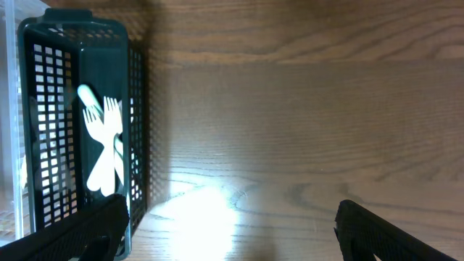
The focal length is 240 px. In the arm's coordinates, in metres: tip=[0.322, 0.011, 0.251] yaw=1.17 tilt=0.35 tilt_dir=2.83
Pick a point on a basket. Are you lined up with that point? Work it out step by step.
Basket: pixel (77, 51)
Spot straight below the gripper: (236, 138)
Offset right in the picture ≈ -0.235 m
Offset up in the picture ≈ 0.129 m
Picture right, in the arm's axes = (cos(yaw), sin(yaw)) = (cos(1.17), sin(1.17)) = (0.390, 0.921)
Picture up, in the arm's axes = (-sin(yaw), cos(yaw)) = (-0.921, 0.390)
Move = offset right × picture right + offset up × picture up = -0.235 × (0.390, 0.921) + 0.129 × (-0.921, 0.390) = (-0.210, -0.166) m
Target = tip + move = (0.322, 0.011) + (-0.210, -0.166) = (0.112, -0.155) m
Length of the move = √((-0.210)² + (-0.166)²) = 0.268 m
Lined up (within 0.02 m)? 0.268 ≥ 0.02, so no
